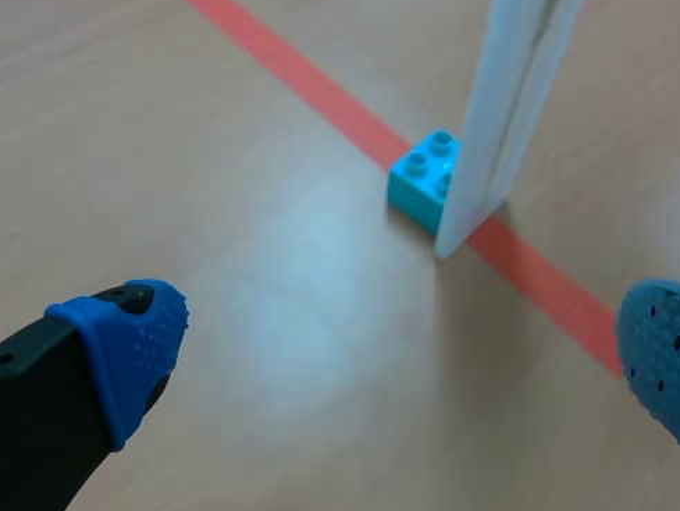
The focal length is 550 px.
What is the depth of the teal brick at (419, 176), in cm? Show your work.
Physical size ≈ 3.3 cm
Edges: (409, 218), (431, 133)
Apparent size = √((431 − 409)² + (218 − 133)²) = 88 px
Depth = focal length × physical size / apparent size = 550 × 3.3 / 88 = 20.6 cm
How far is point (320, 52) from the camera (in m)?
0.258
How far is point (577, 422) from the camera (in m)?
0.185
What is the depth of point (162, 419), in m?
0.178
